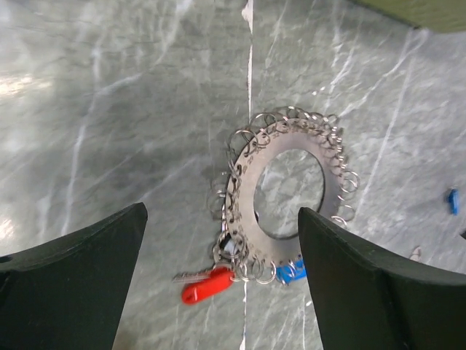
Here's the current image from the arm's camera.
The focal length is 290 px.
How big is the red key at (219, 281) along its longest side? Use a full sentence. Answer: Taking its longest dimension, the red key at (219, 281) measures about 4.8 centimetres.
